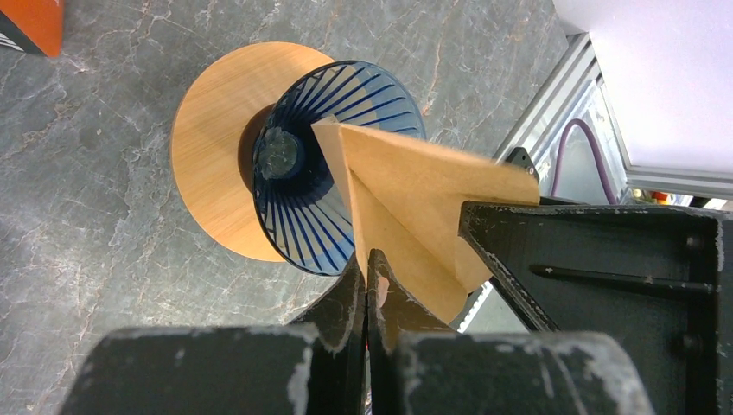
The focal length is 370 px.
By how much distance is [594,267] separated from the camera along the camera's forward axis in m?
0.123

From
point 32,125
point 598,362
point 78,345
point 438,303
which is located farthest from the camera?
point 78,345

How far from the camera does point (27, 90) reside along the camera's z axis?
0.722 feet

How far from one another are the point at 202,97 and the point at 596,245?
177 millimetres

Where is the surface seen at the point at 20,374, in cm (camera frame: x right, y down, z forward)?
(-23.0, 10.8, 24.3)

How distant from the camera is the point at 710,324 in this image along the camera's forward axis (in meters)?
0.100

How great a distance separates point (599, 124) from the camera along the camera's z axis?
59.1 cm

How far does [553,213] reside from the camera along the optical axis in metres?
0.132

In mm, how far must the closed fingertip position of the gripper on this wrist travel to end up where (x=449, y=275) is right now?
54

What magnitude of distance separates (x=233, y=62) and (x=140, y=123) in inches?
4.64

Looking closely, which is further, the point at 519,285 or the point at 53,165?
the point at 53,165

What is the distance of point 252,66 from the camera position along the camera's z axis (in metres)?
0.186

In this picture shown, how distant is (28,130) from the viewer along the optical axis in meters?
0.224

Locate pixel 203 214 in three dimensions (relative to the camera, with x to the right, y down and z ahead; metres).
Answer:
(-0.085, 0.003, 0.187)

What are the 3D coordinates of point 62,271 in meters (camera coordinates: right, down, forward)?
(-0.205, 0.041, 0.245)

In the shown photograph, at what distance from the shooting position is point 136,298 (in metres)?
0.272

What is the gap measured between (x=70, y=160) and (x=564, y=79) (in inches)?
22.07

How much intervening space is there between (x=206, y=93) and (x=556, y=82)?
48.1cm

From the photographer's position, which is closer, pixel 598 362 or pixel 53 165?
pixel 598 362

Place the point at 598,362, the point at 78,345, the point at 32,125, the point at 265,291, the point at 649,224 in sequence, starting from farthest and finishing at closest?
the point at 265,291, the point at 78,345, the point at 32,125, the point at 649,224, the point at 598,362

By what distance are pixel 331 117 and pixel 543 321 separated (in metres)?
0.135

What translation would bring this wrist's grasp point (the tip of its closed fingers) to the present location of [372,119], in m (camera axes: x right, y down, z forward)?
(0.002, -0.064, 0.042)

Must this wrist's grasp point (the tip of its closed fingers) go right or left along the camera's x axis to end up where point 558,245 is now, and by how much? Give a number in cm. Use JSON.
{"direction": "right", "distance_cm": 6.7}

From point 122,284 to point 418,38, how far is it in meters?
0.334

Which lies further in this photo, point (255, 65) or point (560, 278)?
point (255, 65)

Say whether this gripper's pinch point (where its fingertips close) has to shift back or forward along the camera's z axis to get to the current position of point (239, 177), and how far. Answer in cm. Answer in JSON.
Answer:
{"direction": "forward", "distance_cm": 4.4}

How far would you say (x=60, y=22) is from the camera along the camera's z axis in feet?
0.699
